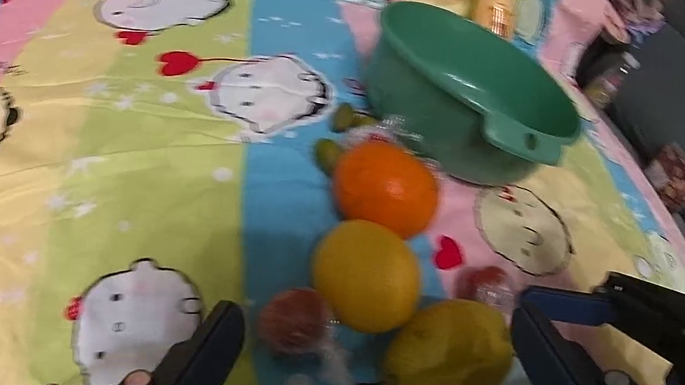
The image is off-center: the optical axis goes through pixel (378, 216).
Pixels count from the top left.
camera frame is x forward, y left, z up. where is the yellow lemon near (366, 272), in cm?
Answer: (15.6, 0.7, -2.9)
